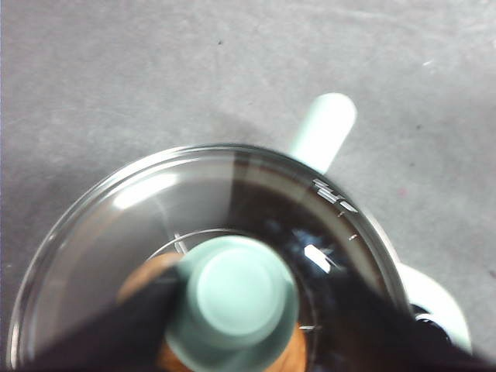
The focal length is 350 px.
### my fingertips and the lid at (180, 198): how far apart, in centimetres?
6.9 cm

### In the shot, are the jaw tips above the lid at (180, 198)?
no

